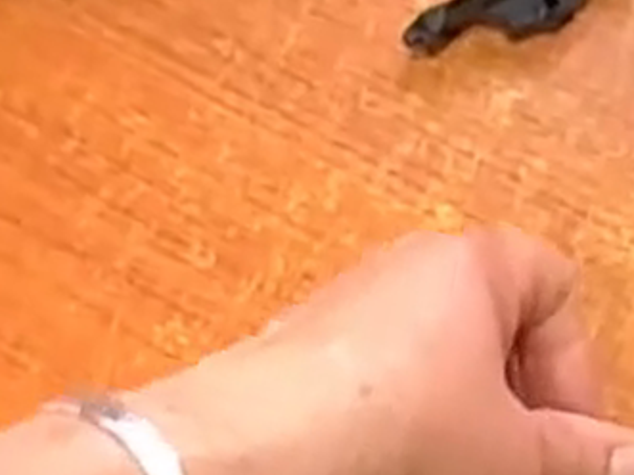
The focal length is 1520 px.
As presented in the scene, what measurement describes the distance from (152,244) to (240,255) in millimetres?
25

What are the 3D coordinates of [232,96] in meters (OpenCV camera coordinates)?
(-0.025, -0.042, 0.461)

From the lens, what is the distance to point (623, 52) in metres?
0.460

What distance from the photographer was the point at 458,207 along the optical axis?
44.0 cm

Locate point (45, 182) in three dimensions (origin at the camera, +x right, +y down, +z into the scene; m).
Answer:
(-0.077, -0.016, 0.450)

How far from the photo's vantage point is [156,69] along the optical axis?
466mm

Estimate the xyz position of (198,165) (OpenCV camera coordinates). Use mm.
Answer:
(-34, -21, 450)

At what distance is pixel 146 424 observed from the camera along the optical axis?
286mm

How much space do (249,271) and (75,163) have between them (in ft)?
0.204

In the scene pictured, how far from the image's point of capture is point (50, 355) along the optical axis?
42.5cm

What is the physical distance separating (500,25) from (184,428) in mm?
215

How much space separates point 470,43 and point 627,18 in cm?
5.0

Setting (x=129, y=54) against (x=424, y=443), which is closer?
(x=424, y=443)

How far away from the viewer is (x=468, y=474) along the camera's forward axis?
31.2cm

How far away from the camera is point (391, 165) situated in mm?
446

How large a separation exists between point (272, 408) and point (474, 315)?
5.8 centimetres

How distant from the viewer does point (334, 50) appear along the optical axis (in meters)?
0.467

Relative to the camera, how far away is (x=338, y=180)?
0.445 metres
